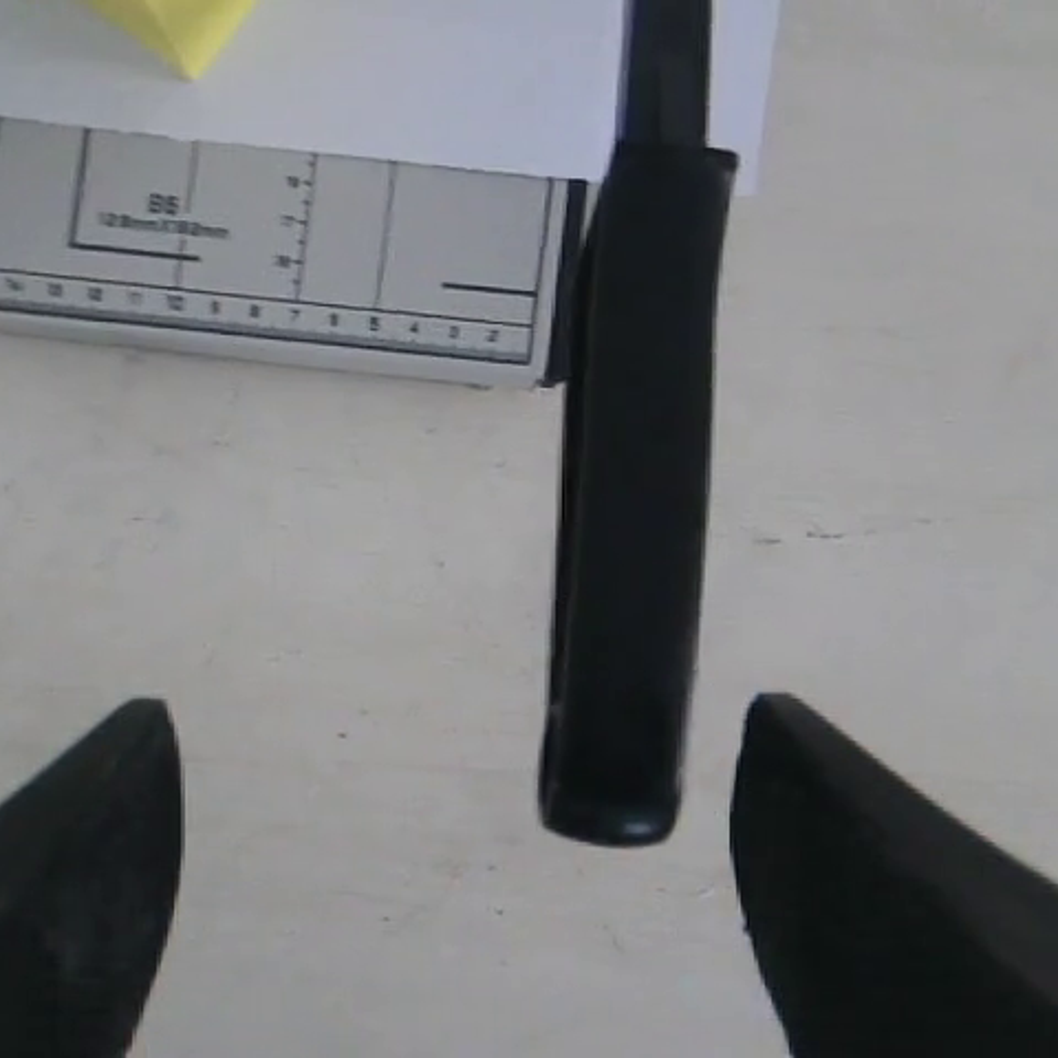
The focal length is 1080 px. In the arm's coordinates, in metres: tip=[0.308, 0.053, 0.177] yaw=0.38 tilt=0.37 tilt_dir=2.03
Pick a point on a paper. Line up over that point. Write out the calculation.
Paper: at (186, 31)
Where the gripper would land: (468, 606)
Gap right in the image ≈ -0.069 m
Gap up in the image ≈ 0.138 m
Image right, in the arm's axes = (cos(yaw), sin(yaw)) = (cos(0.38), sin(0.38)) = (0.929, 0.371)
Image up, in the arm's axes = (-sin(yaw), cos(yaw)) = (-0.371, 0.929)
Move = gap right × image right + gap up × image up = -0.069 × (0.929, 0.371) + 0.138 × (-0.371, 0.929) = (-0.115, 0.103) m
New position = tip + move = (0.308, 0.053) + (-0.115, 0.103) = (0.193, 0.156) m
Distance to move = √((-0.115)² + 0.103²) = 0.154 m
Already lined up (within 0.02 m)? 0.154 ≥ 0.02, so no
